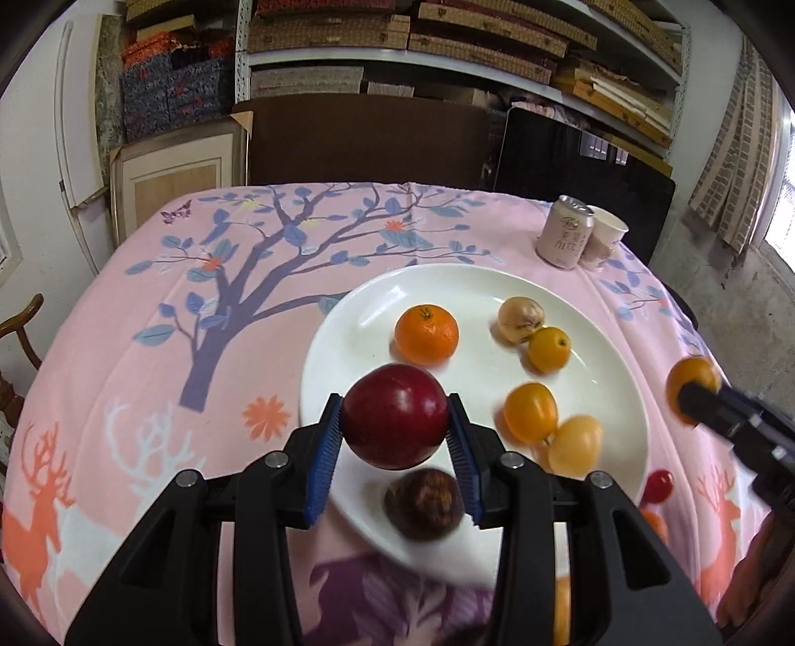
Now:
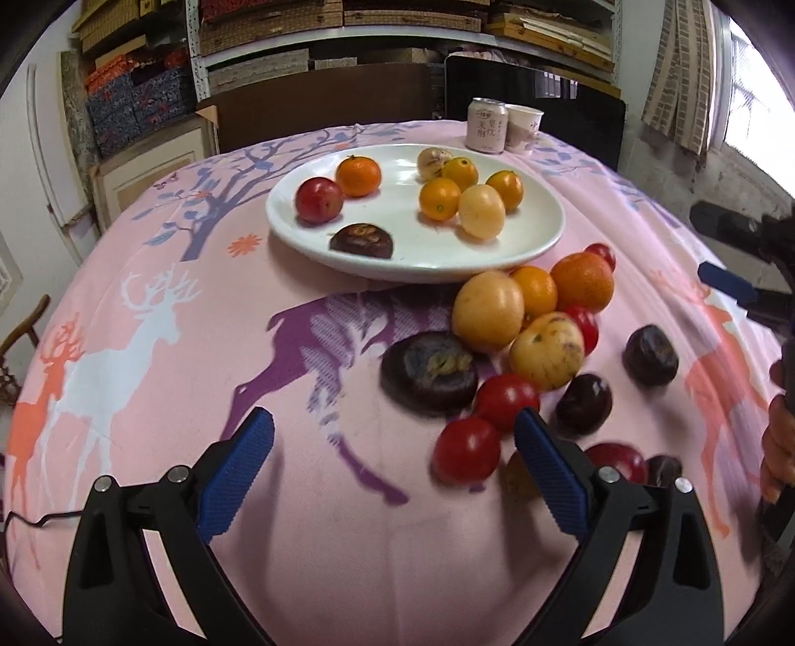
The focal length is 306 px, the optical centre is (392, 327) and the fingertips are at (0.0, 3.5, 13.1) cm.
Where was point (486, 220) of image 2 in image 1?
[577, 463]
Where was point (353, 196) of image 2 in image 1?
[418, 364]
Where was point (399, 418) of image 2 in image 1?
out of view
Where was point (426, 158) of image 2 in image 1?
[515, 316]
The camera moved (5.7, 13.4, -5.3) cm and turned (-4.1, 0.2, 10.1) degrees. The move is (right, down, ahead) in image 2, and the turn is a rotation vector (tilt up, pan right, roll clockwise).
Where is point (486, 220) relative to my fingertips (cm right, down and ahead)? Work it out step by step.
Same point in image 1: (577, 463)
Lens distortion: too large to triangulate
Depth ≈ 20.6 cm
Right of the camera ≈ 6.9 cm
Down from the camera ≈ -7.8 cm
Offset = (right, down, depth) - fingertips = (6.9, -7.8, 20.6) - (0.0, 3.5, 13.1) = (6.9, -11.3, 7.5) cm
Between the fingers? no
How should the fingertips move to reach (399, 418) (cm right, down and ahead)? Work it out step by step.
Same point in image 1: out of view, so can't triangulate
Depth ≈ 14.3 cm
Right of the camera = (x - centre x) * depth / focal length = (399 - 392) * 14.3 / 306 = 0.3 cm
Down from the camera = (y - centre y) * depth / focal length = (418 - 327) * 14.3 / 306 = 4.3 cm
Offset = (right, down, depth) - fingertips = (0.3, 4.3, 14.3) - (0.0, 3.5, 13.1) = (0.3, 0.8, 1.2) cm
Between the fingers? maybe
